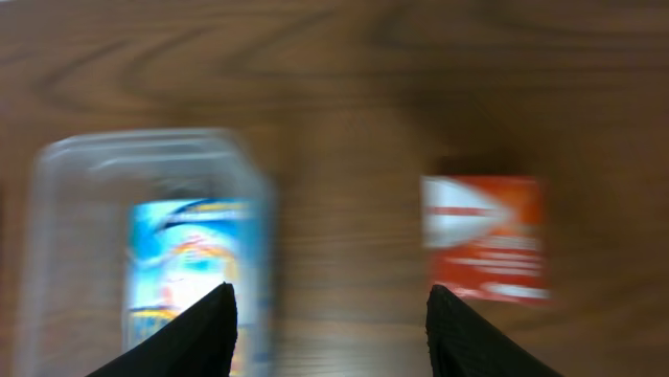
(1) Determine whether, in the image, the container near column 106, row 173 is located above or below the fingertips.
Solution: In the image, the container near column 106, row 173 is above the fingertips.
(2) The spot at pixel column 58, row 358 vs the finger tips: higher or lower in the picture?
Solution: In the picture, the spot at pixel column 58, row 358 appears lower than the finger tips.
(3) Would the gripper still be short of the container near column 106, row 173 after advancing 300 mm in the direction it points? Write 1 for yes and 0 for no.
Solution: 0
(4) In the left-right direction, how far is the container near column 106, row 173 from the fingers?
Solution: The off-center distance of the container near column 106, row 173 from the gripper centerline is 158 mm to the left.
